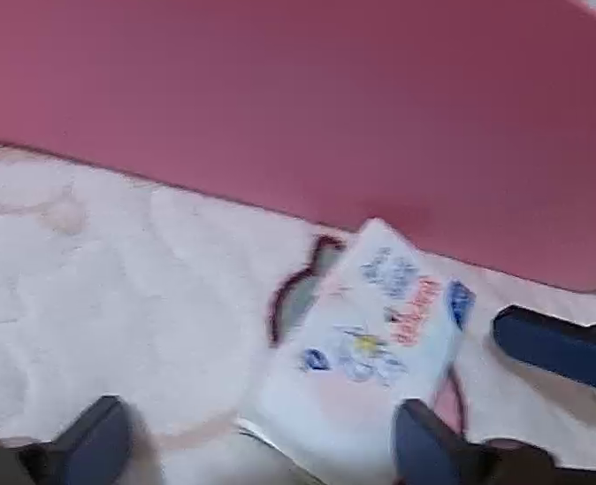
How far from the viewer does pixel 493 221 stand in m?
0.220

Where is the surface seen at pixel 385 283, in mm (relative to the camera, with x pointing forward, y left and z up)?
(192, -26, -12)

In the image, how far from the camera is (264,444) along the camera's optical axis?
168mm

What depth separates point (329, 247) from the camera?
0.215 metres

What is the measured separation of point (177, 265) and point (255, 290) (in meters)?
0.024

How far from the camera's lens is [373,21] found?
143 mm

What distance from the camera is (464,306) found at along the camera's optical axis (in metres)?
0.201

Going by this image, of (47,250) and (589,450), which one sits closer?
(47,250)

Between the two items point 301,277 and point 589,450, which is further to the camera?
point 589,450

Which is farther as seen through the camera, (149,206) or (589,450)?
(589,450)

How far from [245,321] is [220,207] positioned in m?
0.038

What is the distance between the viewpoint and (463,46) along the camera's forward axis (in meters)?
0.150

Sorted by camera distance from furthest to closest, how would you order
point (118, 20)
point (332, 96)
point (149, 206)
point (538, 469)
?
point (149, 206) → point (332, 96) → point (118, 20) → point (538, 469)

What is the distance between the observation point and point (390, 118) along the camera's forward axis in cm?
17.3

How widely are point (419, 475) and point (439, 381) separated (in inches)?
2.26

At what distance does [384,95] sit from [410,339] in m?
0.069

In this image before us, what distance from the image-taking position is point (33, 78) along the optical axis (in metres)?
0.153

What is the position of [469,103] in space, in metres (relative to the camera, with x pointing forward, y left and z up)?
(0.168, -0.045, 0.037)

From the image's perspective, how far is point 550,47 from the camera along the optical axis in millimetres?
150

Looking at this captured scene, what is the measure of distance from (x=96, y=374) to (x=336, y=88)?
9.3 cm

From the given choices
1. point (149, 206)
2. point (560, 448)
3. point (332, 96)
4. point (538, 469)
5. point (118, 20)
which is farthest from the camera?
point (560, 448)

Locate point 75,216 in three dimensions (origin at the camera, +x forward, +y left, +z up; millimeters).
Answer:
(176, 62, 7)

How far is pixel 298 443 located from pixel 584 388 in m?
0.144
